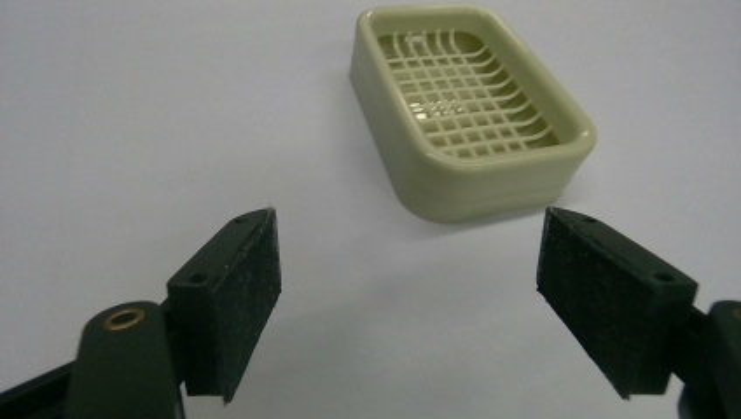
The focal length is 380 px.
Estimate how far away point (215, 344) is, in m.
0.07
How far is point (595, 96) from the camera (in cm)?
23.3
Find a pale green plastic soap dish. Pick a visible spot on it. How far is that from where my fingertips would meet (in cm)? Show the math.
Where the fingertips would meet: at (403, 234), depth ≈ 11.4 cm
Pale green plastic soap dish: at (483, 130), depth ≈ 17.9 cm
Forward = object depth - fingertip depth = 17.9 - 11.4 = 6.5 cm
Right of the fingertips ≈ 4.4 cm
Down from the fingertips ≈ -4.5 cm
Total distance = √(forward² + right² + down²) = √(6.5² + 4.4² + (-4.5)²) = 9.0 cm
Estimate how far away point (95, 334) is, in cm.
6.0
